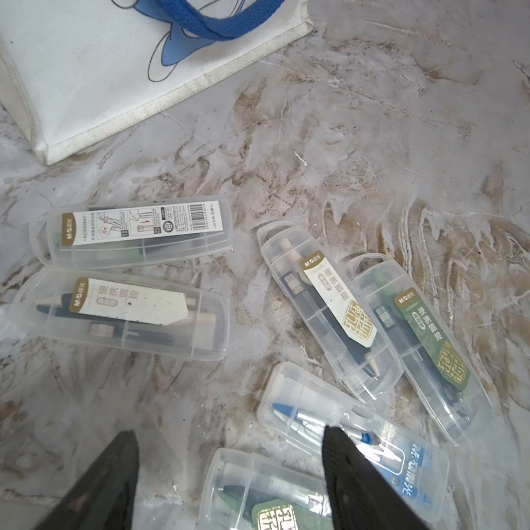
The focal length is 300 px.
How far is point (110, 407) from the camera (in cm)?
18.9
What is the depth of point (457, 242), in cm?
27.0
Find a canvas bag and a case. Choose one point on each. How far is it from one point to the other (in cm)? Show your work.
Canvas bag: pixel (84, 65), depth ≈ 20.9 cm
Case: pixel (302, 403), depth ≈ 19.4 cm
Difference across the image ≈ 26.2 cm
Depth difference = 20.9 - 19.4 = 1.5 cm
Total distance = √(difference across the image² + depth difference²) = √(26.2² + 1.5²) = 26.2 cm
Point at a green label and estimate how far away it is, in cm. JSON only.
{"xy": [443, 354], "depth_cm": 21.4}
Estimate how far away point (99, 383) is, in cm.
19.3
